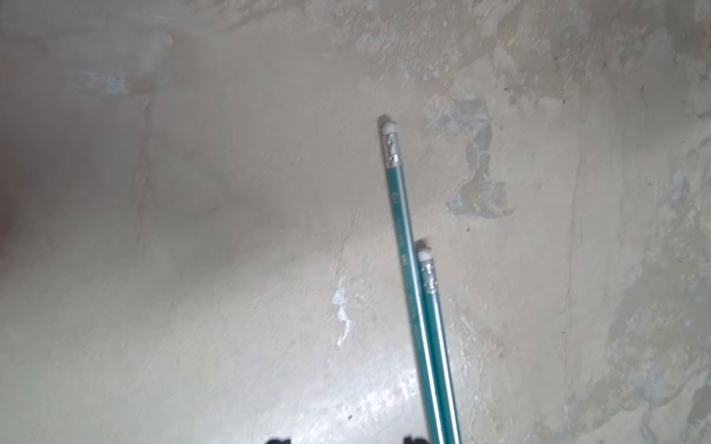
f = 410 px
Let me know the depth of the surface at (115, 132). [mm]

164 millimetres.

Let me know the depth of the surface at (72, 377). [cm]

Estimated at 16.4 centimetres.

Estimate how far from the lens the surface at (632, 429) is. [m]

I'd say 0.210 metres.

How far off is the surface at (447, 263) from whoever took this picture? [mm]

Estimated at 190 millimetres.

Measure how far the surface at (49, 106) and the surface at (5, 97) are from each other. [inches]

About 0.6 inches.

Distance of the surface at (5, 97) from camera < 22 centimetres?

yes

